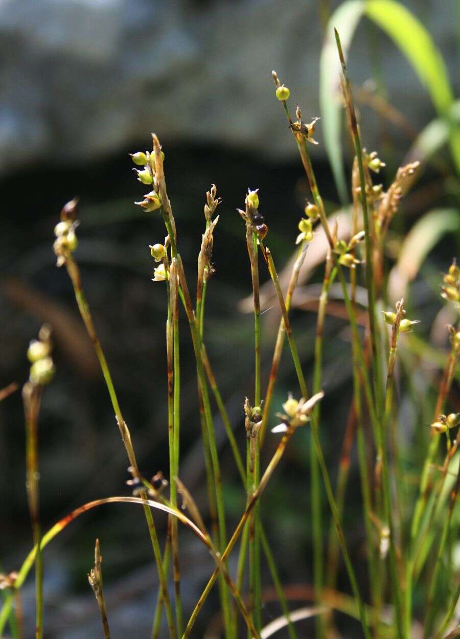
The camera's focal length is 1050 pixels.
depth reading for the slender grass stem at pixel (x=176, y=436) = 19.9 cm
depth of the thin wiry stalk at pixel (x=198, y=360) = 19.2 cm
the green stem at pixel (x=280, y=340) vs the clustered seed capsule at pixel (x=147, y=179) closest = The clustered seed capsule
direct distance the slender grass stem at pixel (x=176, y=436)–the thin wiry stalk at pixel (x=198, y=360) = 1.7 cm
